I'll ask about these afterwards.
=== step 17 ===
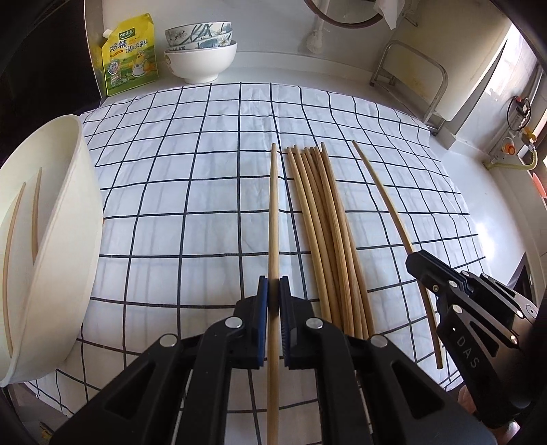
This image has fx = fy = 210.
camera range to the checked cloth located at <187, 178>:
18cm
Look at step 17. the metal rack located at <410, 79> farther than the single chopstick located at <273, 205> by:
15cm
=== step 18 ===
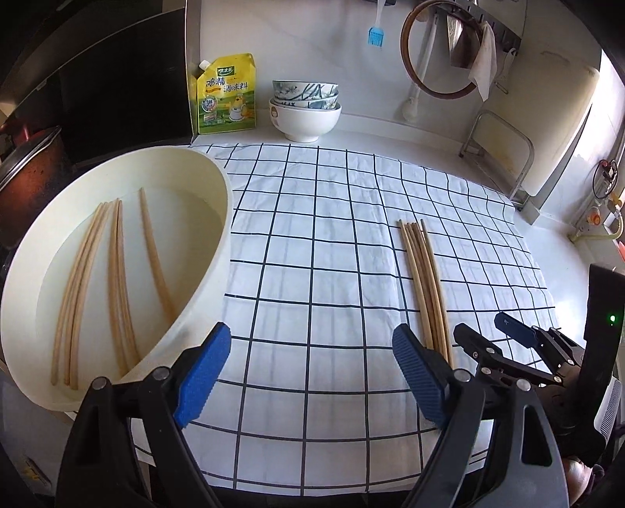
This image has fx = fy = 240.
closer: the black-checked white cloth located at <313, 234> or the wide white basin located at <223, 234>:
the wide white basin
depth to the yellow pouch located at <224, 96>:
38cm
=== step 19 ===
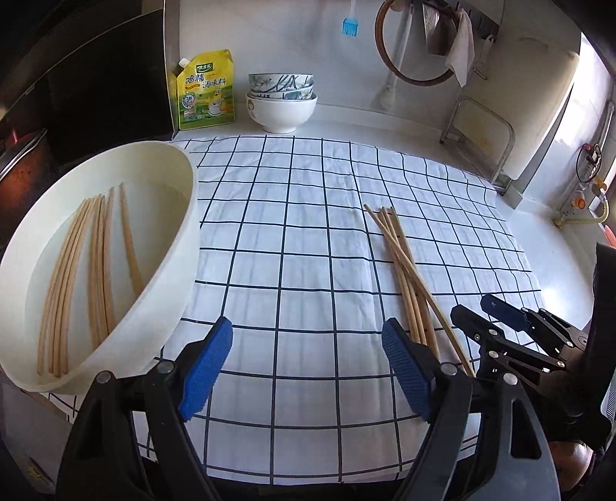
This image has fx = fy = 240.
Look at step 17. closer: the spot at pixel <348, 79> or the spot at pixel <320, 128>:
the spot at pixel <320, 128>
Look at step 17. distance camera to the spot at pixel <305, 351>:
7cm
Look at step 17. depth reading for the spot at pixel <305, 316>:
9cm
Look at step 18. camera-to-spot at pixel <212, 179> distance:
21cm
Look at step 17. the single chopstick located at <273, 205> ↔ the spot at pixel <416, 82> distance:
46cm
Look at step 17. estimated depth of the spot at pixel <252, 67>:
36cm
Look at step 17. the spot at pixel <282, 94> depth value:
27cm
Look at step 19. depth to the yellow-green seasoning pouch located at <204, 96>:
37cm
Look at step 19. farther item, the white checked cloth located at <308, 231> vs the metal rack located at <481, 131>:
the metal rack
